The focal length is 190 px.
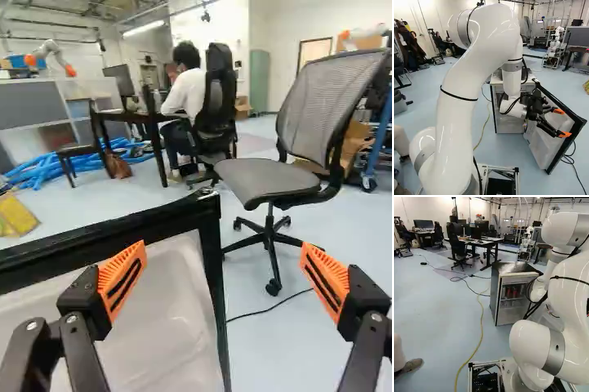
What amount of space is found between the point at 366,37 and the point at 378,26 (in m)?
0.286

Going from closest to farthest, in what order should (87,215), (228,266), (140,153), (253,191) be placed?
(253,191), (228,266), (87,215), (140,153)

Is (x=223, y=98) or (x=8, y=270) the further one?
(x=223, y=98)

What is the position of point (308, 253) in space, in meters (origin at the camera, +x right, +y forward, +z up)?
(0.095, 0.151, -0.049)

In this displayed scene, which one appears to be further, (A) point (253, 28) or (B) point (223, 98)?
(A) point (253, 28)

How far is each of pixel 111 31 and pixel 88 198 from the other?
7851 millimetres

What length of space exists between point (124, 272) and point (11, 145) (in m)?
3.581

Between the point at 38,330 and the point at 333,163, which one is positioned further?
the point at 333,163

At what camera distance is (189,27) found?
6.326 meters

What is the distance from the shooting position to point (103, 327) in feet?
0.406

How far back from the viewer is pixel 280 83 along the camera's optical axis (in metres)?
6.545

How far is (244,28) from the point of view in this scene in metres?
5.605

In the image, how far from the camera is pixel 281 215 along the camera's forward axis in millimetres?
1517

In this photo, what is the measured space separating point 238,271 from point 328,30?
744.4 cm

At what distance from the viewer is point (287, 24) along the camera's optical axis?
5.761 m

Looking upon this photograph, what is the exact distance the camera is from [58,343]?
0.110 m

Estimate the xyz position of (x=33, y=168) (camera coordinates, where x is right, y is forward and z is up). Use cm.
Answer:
(-209.2, 283.8, 35.7)

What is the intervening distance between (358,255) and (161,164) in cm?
187.7

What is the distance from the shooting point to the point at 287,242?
1090 millimetres

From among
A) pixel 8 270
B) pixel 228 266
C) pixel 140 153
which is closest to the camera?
pixel 8 270

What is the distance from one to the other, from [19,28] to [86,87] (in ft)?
16.293

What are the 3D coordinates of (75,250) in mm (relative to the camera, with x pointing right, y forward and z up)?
(-109, 194, -51)

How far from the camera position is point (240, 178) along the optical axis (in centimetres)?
90.1
